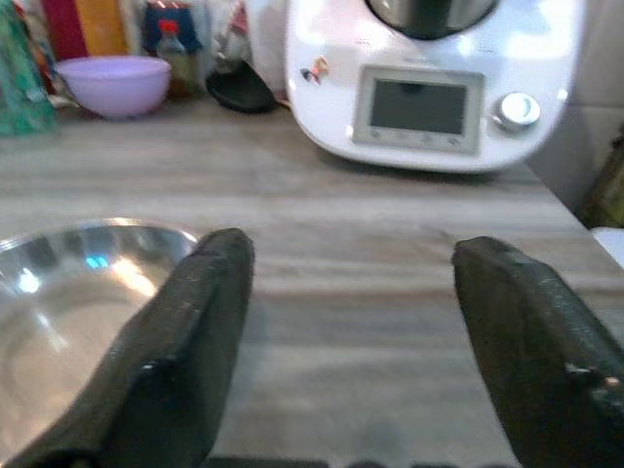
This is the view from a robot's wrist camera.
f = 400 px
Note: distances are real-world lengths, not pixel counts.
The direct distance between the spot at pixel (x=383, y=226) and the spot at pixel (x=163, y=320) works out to 27.1 cm.
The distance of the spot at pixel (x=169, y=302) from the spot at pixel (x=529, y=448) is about 6.7 cm.
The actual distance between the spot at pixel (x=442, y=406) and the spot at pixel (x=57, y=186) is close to 36.8 cm.
